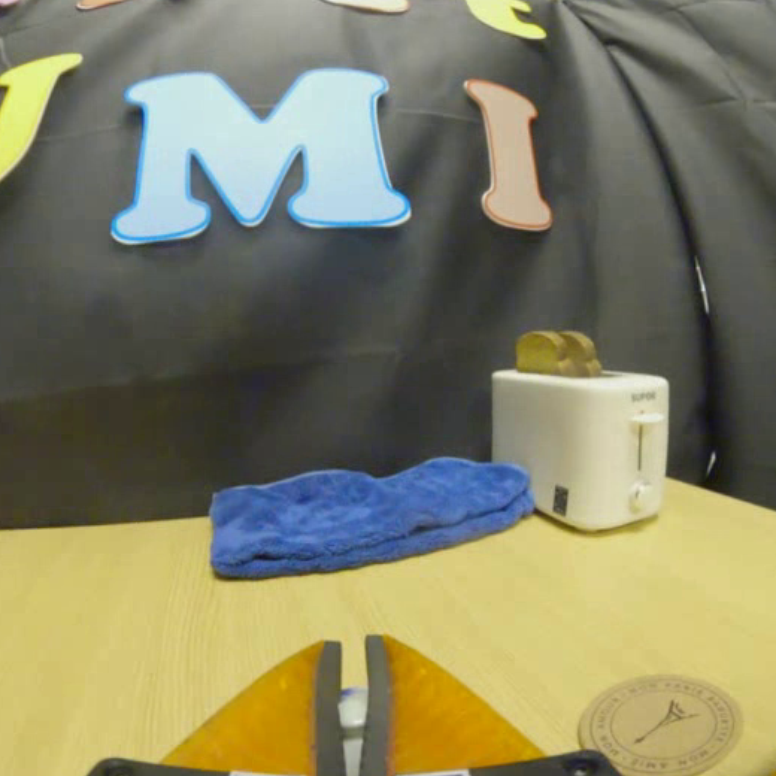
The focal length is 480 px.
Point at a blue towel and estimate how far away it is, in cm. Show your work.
Pixel: (324, 521)
Opposite edges: (213, 532), (530, 499)
Apparent size = √((530 − 213)² + (532 − 499)²) = 319 px
True size ≈ 32.7 cm
Depth = focal length × true size ÷ apparent size = 480 × 32.7 ÷ 319 = 49.2 cm
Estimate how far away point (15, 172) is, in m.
0.41
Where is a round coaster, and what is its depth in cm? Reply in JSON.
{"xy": [663, 718], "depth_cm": 16.2}
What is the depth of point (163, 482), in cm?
53.2
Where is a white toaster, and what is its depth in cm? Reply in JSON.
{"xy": [576, 424], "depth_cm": 40.8}
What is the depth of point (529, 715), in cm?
19.6
